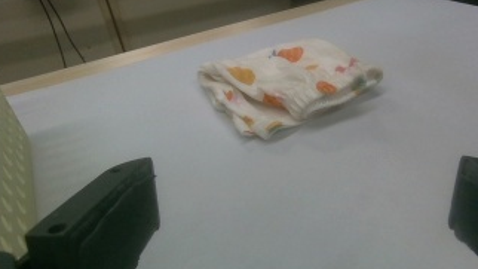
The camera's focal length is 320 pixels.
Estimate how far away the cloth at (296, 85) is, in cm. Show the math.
True span ≈ 15.2 cm
Endpoints: (214, 106), (373, 66)
Apparent span = √((373 − 214)² + (106 − 66)²) = 164 px
Distance from the camera = focal length × true span ÷ apparent span = 320 × 15.2 ÷ 164 = 29.7 cm
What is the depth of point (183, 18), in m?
1.472
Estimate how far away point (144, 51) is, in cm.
47.3
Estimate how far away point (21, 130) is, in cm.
25.7
